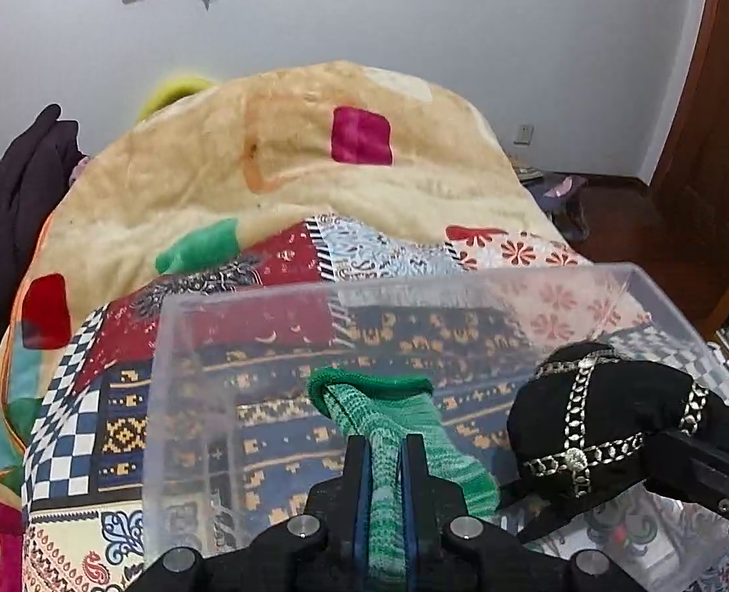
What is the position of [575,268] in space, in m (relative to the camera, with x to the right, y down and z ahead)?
(0.115, -0.018, 0.201)

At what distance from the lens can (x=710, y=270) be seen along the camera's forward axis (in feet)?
4.471

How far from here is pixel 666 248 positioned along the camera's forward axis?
1.450 metres

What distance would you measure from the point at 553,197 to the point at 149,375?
4.220 ft

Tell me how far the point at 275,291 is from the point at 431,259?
0.731 ft

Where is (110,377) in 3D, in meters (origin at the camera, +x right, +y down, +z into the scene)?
(-0.160, 0.045, 0.214)

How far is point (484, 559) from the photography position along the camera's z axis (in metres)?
0.060

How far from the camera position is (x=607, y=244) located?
140.1cm

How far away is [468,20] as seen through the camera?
113.8cm

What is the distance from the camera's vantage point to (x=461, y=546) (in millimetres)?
65

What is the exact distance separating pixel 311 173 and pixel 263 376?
0.331 m

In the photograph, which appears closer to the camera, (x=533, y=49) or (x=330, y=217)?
(x=330, y=217)

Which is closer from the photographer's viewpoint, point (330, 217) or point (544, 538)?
point (544, 538)

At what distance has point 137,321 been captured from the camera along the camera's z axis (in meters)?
0.267

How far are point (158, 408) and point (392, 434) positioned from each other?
0.076m

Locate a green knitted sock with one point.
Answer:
(390, 421)

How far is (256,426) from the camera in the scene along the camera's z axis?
0.193m

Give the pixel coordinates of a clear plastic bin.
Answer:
(204,342)

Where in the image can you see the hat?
(595,421)

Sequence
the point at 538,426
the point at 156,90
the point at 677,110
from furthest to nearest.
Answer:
1. the point at 677,110
2. the point at 156,90
3. the point at 538,426

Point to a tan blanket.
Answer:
(310, 163)
